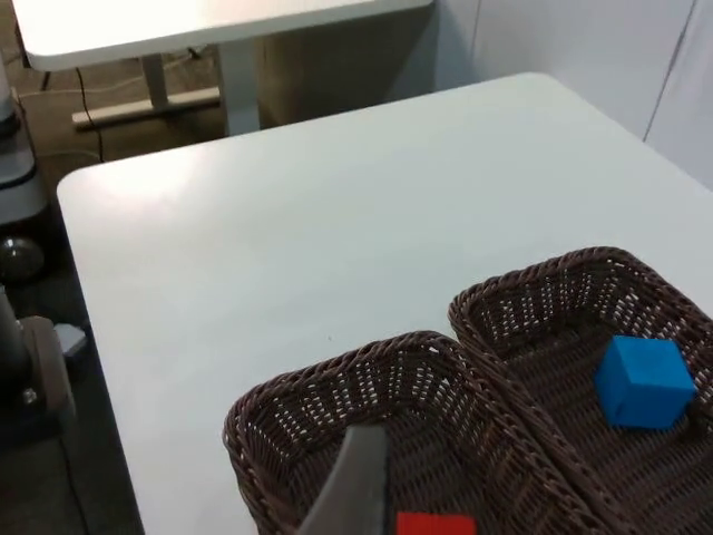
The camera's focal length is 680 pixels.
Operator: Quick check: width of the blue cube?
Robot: 7.4 cm
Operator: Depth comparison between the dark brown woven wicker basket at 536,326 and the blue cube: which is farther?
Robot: the dark brown woven wicker basket
